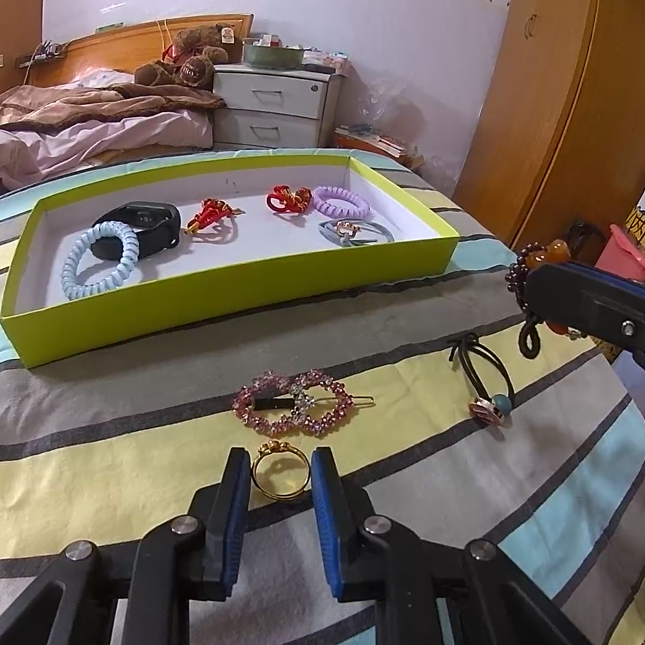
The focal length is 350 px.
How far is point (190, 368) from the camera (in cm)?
15.6
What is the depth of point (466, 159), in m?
1.201
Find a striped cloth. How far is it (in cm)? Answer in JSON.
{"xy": [6, 456], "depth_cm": 11.3}
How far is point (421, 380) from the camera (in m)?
0.167
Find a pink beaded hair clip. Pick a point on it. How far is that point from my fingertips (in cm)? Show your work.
Where the fingertips would meet: pixel (282, 458), depth ≈ 13.1 cm
Pink beaded hair clip: pixel (301, 401), depth ≈ 14.7 cm
Forward = object depth − fingertip depth = 14.7 − 13.1 = 1.6 cm
Right of the fingertips ≈ 0.8 cm
Down from the fingertips ≈ -2.0 cm
Total distance = √(forward² + right² + down²) = √(1.6² + 0.8² + (-2.0)²) = 2.7 cm
